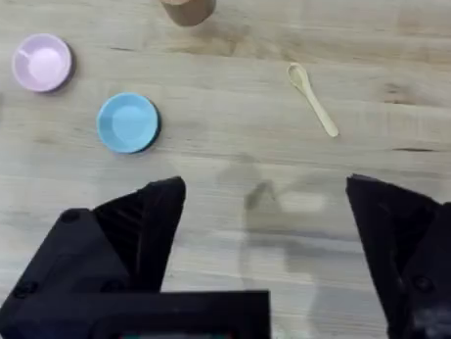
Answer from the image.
Prompt: How wide should I open the fingers to get around the pink plate at [42, 58]? Say it as you would aloud.
Response: Three inches

Prompt: How far is the spoon at [299, 78] from where the picture was taken? Say it as you would aloud.
Response: Eighteen inches

Prompt: Guess how far the pink plate at [42, 58] is from the lens. Say it as you would aloud.
Response: Nineteen inches

Prompt: How far away from the viewer does the tan cylindrical container at [188, 1] sit? Say it as you would aloud.
Response: Seventeen inches

